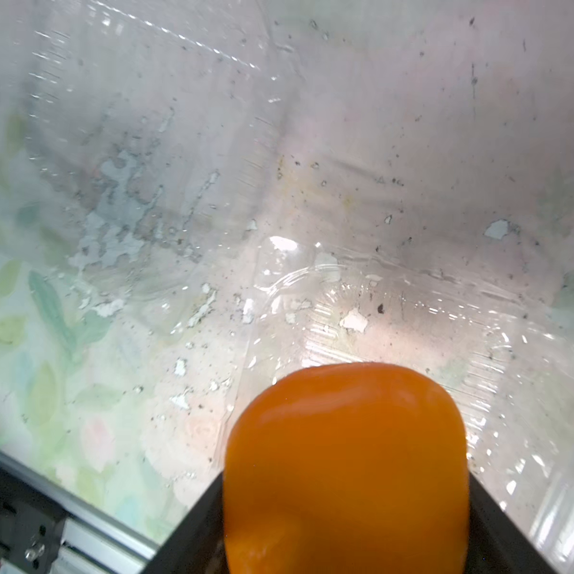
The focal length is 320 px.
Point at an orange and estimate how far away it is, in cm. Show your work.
Pixel: (345, 495)
Edge pixels: (225, 468), (466, 468)
Apparent size = 466 - 225 = 241 px
Actual size: about 5.5 cm
Distance = focal length * actual size / apparent size = 320 * 5.5 / 241 = 7.3 cm
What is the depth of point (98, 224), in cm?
22.9
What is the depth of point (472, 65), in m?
0.171
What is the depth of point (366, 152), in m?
0.187
